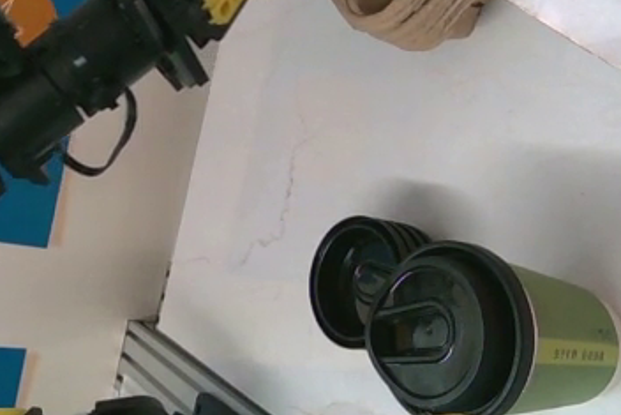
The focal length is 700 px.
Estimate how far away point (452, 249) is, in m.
0.333
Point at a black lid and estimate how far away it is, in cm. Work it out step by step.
Pixel: (448, 325)
Endpoints: (365, 322), (531, 334)
Apparent size = sqrt((531 - 365)^2 + (334 - 322)^2) = 166 px
Physical size: about 8.1 cm
Distance from the camera = focal length * physical size / apparent size = 700 * 8.1 / 166 = 34.2 cm
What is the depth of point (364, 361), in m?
0.526
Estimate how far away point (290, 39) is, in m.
0.691
